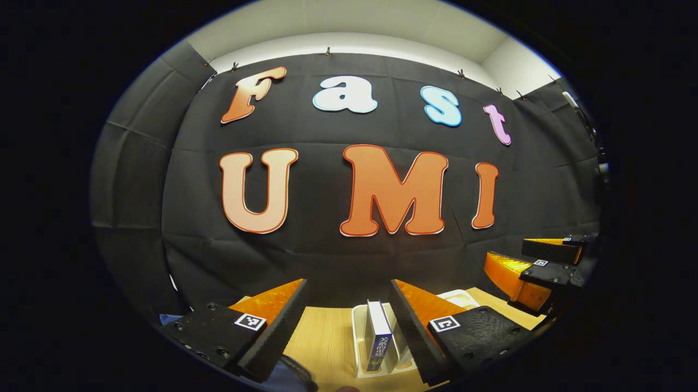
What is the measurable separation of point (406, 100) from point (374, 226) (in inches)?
20.23

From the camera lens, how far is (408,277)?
20.36 inches

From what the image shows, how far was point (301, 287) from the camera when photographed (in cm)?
11.8

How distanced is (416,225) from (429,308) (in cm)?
45.5

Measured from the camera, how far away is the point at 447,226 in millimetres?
513

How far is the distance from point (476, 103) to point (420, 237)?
749 millimetres

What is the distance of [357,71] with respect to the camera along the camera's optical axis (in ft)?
1.66

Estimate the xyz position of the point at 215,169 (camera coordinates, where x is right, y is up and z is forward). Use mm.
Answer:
(-488, 120, 490)

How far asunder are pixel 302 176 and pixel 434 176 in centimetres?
41.3

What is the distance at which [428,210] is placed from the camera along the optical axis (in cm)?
50.0

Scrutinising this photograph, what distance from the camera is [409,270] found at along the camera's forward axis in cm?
51.6

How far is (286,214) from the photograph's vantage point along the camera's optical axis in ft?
1.61

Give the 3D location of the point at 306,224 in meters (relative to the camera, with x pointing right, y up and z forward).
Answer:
(-0.122, -0.087, 0.493)

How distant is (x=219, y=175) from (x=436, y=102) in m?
0.87

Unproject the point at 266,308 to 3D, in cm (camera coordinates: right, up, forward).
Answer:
(-5.0, -7.8, 7.7)

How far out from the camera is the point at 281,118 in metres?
0.50

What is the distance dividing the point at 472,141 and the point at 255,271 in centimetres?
99.1

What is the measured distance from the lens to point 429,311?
7.5 cm
